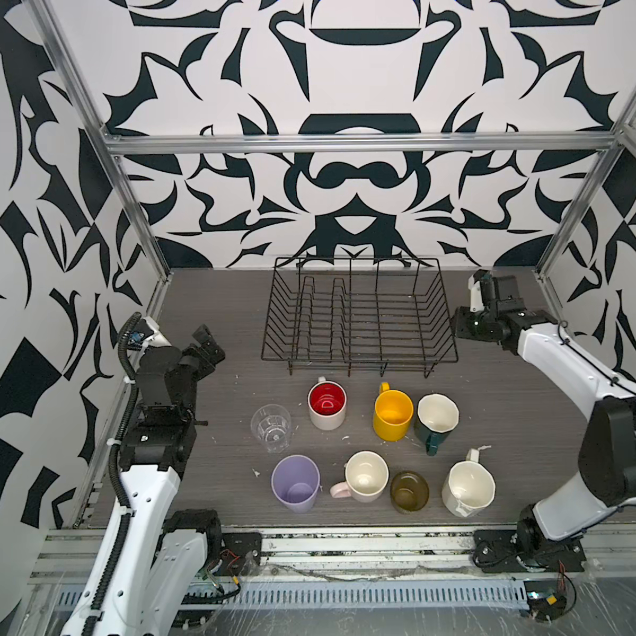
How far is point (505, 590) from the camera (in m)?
0.720
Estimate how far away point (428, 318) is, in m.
1.083
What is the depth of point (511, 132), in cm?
95.5
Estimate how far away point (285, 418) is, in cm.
87.6
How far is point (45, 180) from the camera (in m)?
0.789
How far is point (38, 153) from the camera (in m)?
0.766
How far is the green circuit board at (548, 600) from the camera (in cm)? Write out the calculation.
Actual span ≈ 7.1 cm
Edge pixels: (527, 600), (568, 600)
Span in the image = 568 - 527 = 41 px
Focal length ≈ 400 px
Depth = focal length × actual span / span in the image = 400 × 7.1 / 41 = 69.3 cm
